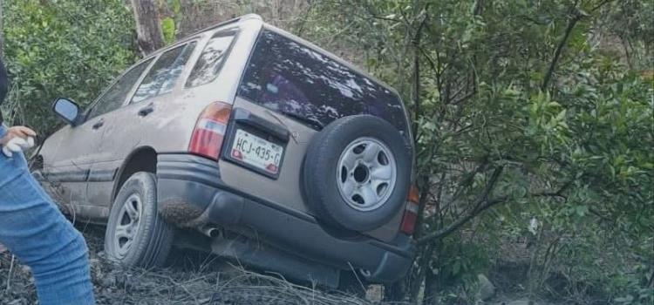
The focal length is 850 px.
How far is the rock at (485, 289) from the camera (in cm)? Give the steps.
Edge pixels: (483, 274), (485, 301)
True size ≈ 25.0 cm
Size in pixels = √((485 - 483)² + (301 - 274)²) = 27 px
Depth = focal length × true size / size in pixels = 850 × 25.0 / 27 = 787.0 cm
